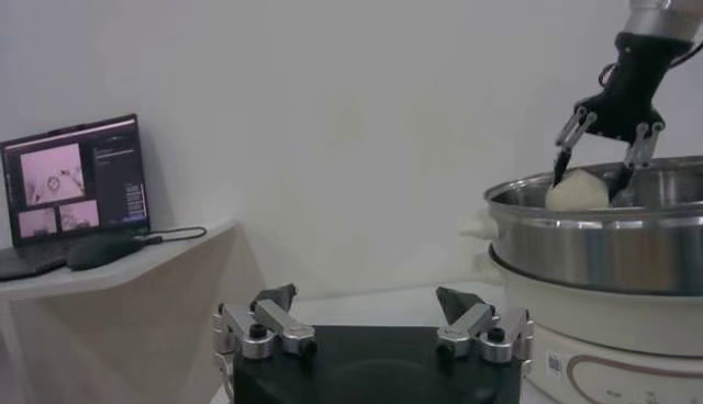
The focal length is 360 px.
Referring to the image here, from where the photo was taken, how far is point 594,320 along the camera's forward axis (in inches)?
13.15

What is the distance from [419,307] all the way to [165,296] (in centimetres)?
60.9

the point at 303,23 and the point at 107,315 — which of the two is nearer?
the point at 303,23

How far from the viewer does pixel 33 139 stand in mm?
828

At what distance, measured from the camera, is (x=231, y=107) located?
783 mm

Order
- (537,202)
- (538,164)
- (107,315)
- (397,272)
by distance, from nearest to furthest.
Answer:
(537,202) < (538,164) < (397,272) < (107,315)

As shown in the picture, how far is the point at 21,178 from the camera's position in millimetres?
835

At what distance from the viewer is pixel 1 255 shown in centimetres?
75.2

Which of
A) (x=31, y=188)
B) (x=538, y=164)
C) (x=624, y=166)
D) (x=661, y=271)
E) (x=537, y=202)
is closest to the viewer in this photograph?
(x=661, y=271)

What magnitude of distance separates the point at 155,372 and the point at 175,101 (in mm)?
666

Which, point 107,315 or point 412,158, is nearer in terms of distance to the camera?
point 412,158

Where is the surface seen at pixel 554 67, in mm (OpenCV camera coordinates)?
(373, -252, 665)

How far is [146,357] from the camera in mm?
896

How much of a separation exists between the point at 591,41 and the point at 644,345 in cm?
56.2

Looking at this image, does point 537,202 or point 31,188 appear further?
point 31,188

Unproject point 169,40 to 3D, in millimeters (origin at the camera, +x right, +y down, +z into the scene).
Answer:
(-403, -359, 788)

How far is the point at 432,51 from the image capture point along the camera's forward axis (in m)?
0.699

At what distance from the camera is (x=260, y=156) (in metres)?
0.786

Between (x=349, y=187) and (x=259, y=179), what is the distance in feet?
0.660

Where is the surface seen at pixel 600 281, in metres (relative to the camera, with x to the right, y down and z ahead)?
(0.219, 0.069, 0.317)

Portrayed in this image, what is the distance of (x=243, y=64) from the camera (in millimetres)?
767

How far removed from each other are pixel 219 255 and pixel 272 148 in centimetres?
27.8

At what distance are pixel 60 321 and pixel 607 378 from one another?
45.60 inches
